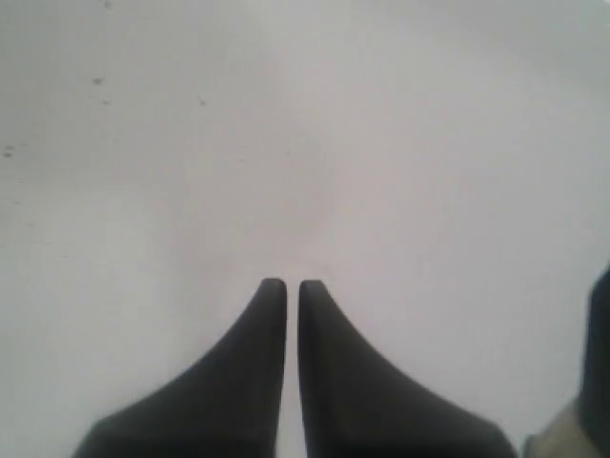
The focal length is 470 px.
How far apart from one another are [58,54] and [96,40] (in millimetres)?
47

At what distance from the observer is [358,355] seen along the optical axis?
81 millimetres

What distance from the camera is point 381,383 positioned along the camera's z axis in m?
0.070

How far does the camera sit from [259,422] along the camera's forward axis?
2.19 inches

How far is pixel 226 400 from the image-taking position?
6.4 cm

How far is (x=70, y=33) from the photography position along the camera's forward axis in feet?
1.831

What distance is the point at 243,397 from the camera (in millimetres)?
64

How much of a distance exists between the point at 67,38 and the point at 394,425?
62.3 centimetres

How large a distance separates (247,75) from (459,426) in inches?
21.75

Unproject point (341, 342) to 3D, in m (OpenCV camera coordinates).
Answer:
(0.007, 0.024, 0.085)

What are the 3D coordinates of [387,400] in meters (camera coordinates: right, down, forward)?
(0.011, 0.025, 0.063)

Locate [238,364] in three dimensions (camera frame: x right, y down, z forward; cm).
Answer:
(-1.0, 2.5, 7.6)

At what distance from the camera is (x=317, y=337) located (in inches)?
3.33

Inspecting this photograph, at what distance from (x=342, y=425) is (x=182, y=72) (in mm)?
570

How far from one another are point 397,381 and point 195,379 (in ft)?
0.102

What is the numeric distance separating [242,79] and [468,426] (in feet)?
1.814

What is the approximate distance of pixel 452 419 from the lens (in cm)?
5.8

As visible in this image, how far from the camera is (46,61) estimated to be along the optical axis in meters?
0.559
